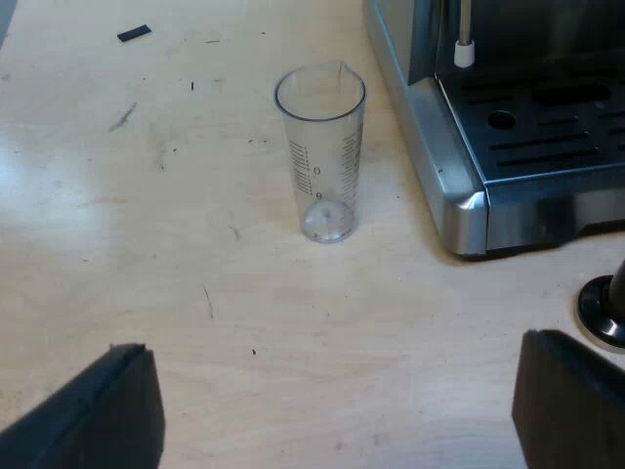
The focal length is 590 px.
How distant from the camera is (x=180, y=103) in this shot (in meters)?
0.521

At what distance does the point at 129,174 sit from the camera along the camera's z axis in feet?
1.535

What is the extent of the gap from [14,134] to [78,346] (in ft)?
0.767

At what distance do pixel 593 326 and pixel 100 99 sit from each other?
1.434 feet

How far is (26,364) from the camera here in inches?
14.42

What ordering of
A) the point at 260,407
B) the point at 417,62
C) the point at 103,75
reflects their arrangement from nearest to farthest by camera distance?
the point at 260,407 → the point at 417,62 → the point at 103,75

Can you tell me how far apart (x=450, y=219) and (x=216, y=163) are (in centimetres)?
19.8

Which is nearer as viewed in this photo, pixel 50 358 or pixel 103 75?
pixel 50 358

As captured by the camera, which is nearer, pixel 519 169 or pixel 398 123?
pixel 519 169

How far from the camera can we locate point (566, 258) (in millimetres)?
393

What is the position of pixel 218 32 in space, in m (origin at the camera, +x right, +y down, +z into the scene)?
(-0.101, -0.214, 0.588)

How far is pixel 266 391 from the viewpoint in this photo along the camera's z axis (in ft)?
1.137

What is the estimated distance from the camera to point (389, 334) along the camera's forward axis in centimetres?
36.5

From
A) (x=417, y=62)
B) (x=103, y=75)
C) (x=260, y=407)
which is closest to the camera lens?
(x=260, y=407)

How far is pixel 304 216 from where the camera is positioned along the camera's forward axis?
406 mm

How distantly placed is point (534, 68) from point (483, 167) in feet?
0.373

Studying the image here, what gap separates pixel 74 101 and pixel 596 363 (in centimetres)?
52.8

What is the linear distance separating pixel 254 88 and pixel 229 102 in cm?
2.7

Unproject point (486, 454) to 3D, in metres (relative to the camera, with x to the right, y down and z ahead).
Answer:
(0.088, 0.109, 0.317)

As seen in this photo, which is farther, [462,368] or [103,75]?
[103,75]

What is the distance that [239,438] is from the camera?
330 mm

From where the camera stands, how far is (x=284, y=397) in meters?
0.344

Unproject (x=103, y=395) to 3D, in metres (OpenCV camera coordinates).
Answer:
(-0.034, 0.023, 0.094)
